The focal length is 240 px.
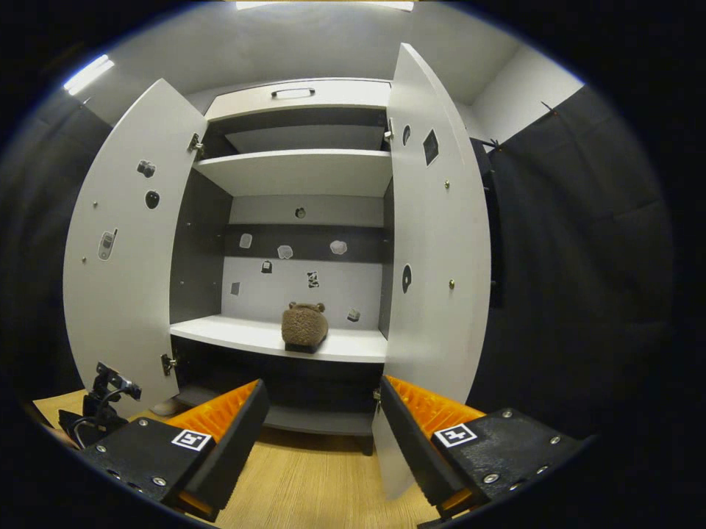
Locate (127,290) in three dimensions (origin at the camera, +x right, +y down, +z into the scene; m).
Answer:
(-0.370, 0.047, 0.249)

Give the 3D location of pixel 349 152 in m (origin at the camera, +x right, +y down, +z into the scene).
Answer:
(0.001, -0.264, 0.435)

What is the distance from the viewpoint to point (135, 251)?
0.881 ft

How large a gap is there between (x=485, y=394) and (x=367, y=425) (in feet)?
2.24

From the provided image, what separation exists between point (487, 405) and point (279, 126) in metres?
1.35

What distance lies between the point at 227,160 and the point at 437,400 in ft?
1.88

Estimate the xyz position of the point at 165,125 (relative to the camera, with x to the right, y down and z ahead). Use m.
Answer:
(-0.351, -0.324, 0.263)

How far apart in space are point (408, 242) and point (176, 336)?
511 millimetres

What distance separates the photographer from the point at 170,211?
1.165ft

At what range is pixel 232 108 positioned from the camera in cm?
41.2

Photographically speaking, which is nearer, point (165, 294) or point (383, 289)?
point (165, 294)

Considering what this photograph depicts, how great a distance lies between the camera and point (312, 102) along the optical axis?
42.0 centimetres

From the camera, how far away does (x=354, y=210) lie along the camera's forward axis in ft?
2.27

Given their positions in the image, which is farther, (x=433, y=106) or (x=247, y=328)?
(x=247, y=328)

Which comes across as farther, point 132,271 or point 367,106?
point 367,106

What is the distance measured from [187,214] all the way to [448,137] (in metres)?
0.53

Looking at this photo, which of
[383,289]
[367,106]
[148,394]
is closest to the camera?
[148,394]

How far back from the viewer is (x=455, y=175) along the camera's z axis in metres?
0.17

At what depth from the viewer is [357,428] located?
0.35 metres

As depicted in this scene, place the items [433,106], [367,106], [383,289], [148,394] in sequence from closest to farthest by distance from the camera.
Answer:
[433,106]
[148,394]
[367,106]
[383,289]

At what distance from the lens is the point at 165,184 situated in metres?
0.32

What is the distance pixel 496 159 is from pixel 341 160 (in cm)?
94.8

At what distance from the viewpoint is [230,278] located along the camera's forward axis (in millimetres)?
652
